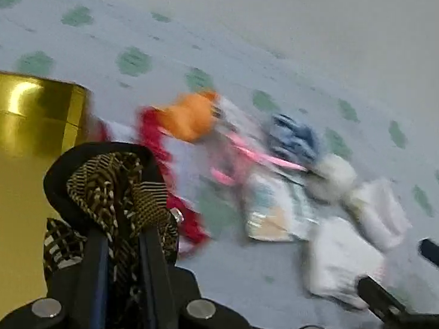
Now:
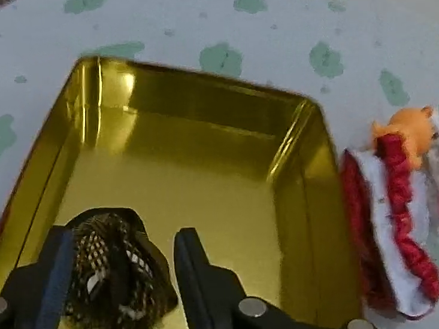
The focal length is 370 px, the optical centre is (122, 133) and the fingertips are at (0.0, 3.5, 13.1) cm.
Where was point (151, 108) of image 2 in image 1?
out of view
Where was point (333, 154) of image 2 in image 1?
[88, 126]
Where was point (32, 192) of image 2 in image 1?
out of view
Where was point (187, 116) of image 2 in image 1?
out of view
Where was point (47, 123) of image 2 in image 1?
out of view
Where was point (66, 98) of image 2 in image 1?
out of view
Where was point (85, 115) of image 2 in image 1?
out of view
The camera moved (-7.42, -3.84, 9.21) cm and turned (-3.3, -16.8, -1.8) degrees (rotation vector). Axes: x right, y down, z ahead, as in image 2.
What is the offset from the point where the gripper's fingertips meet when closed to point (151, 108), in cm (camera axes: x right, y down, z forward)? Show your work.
In image 1: out of view, so can't triangulate
Depth ~ 29.0 cm
Right of the camera = (x - centre x) * depth / focal length = (151 - 122) * 29.0 / 370 = 2.3 cm
Down from the camera = (y - centre y) * depth / focal length = (108 - 133) * 29.0 / 370 = -2.0 cm
Offset = (right, down, depth) - fingertips = (2.3, -2.0, 29.0) - (0.0, 3.5, 13.1) = (2.3, -5.5, 15.9) cm
Between the fingers? no
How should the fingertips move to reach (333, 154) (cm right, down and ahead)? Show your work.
In image 1: (88, 126)
Lens distortion: too large to triangulate
Depth ~ 21.0 cm
Right of the camera ~ 13.6 cm
Down from the camera ~ 1.4 cm
Offset = (right, down, depth) - fingertips = (13.6, 1.4, 21.0) - (0.0, 3.5, 13.1) = (13.6, -2.1, 7.9) cm
Between the fingers? no
